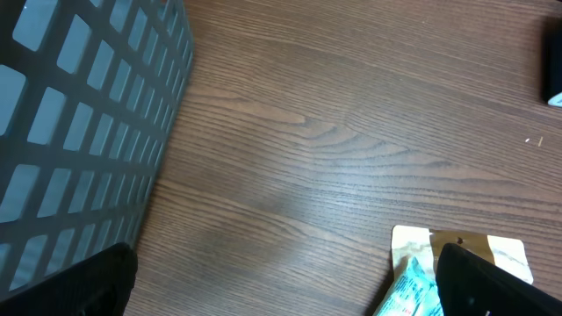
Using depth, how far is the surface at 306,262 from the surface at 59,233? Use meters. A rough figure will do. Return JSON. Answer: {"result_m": 0.24}
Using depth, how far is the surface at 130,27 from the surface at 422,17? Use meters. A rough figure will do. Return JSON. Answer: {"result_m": 0.36}
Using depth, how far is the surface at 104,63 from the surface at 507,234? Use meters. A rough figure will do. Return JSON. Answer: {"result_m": 0.45}
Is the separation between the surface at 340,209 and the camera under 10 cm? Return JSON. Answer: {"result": false}
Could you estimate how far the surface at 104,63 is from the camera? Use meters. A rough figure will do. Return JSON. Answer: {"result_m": 0.17}
